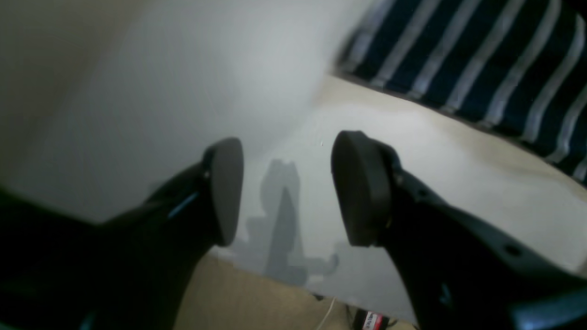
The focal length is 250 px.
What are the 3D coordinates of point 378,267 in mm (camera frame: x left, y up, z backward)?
(-64, -77, -188)

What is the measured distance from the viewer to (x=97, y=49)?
0.203m

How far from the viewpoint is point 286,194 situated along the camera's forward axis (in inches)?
7.57

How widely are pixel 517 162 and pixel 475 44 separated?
9.0 centimetres

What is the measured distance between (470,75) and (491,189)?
8.5 centimetres

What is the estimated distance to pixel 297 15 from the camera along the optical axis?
0.185m

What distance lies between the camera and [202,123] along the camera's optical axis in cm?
19.6

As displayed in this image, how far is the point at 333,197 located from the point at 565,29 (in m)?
0.197

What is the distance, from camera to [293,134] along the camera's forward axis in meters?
0.189

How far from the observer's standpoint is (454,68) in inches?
6.90

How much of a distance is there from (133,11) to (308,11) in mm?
136

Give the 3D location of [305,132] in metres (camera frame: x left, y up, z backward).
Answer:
(-0.009, 0.024, -0.188)

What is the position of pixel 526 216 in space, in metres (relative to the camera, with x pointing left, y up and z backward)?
(-0.172, -0.038, -0.182)

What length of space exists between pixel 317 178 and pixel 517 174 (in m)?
0.147

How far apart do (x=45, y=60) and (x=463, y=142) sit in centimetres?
33.7

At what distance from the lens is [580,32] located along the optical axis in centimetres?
16.8

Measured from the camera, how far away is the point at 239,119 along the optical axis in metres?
0.193

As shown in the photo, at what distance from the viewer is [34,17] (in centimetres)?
20.9
